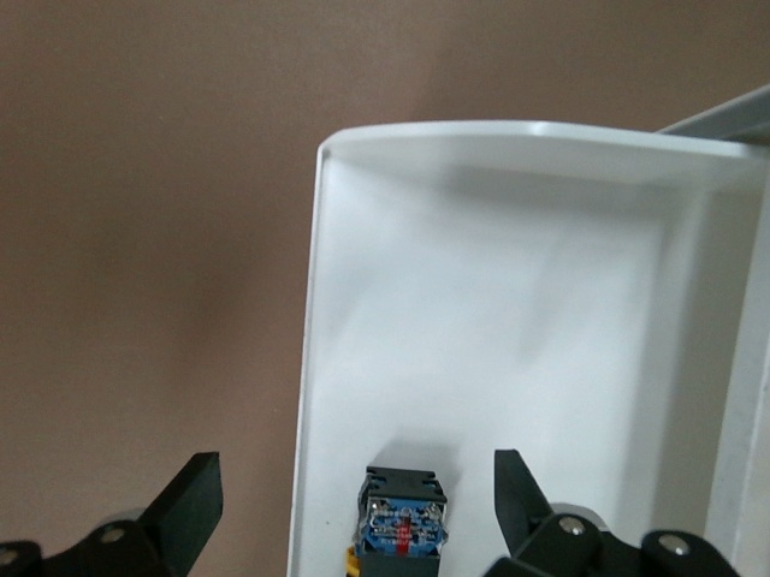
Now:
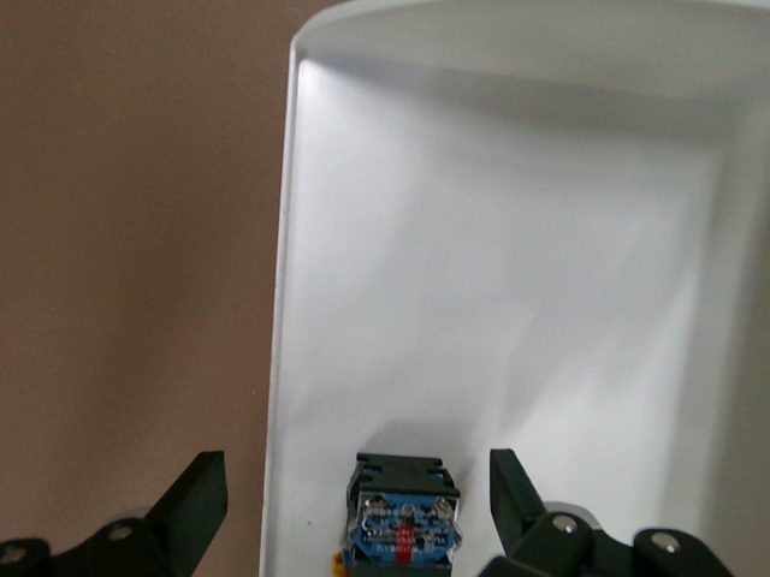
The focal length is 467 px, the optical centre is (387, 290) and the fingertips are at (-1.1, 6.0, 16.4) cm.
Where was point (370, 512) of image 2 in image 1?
[377, 513]
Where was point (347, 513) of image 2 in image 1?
[358, 514]
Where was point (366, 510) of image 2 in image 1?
[373, 511]
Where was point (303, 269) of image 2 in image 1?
[326, 321]
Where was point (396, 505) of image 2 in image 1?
[397, 508]
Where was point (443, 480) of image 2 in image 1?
[434, 489]
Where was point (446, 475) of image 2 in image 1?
[438, 485]
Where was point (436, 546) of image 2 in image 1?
[427, 540]
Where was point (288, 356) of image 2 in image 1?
[313, 389]
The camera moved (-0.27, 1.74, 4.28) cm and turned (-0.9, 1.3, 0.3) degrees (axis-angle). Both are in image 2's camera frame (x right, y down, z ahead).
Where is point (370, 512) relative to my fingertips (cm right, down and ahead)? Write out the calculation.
Same point in image 1: (377, 513)
Lens distortion: small
With the camera's turn undone = (377, 513) rotated by (0.9, -1.3, -0.3) degrees = (368, 504)
Parallax in y = 504 - 512 = -8 px, too small to triangulate
Depth by eye ≈ 14.7 cm
Right of the camera = (x - centre x) × depth / focal length = (370 - 387) × 14.7 / 467 = -0.5 cm
Down from the camera = (y - centre y) × depth / focal length = (512 - 290) × 14.7 / 467 = 7.0 cm
From the fingertips = (right, down, depth) - fingertips = (-0.5, 7.0, 14.7) - (-1.1, 6.0, 16.4) = (0.6, 1.0, -1.7) cm
Is that point where the fingertips would close? yes
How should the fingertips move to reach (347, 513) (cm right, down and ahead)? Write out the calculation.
Same point in image 1: (358, 514)
Lens distortion: small
With the camera's turn undone = (358, 514) rotated by (0.9, -1.3, -0.3) degrees = (349, 506)
Parallax in y = 506 - 513 = -7 px, too small to triangulate
Depth by eye ≈ 17.2 cm
Right of the camera = (x - centre x) × depth / focal length = (347 - 387) × 17.2 / 467 = -1.5 cm
Down from the camera = (y - centre y) × depth / focal length = (513 - 290) × 17.2 / 467 = 8.2 cm
From the fingertips = (right, down, depth) - fingertips = (-1.5, 8.2, 17.2) - (-1.1, 6.0, 16.4) = (-0.4, 2.2, 0.8) cm
Is that point where the fingertips would close? no
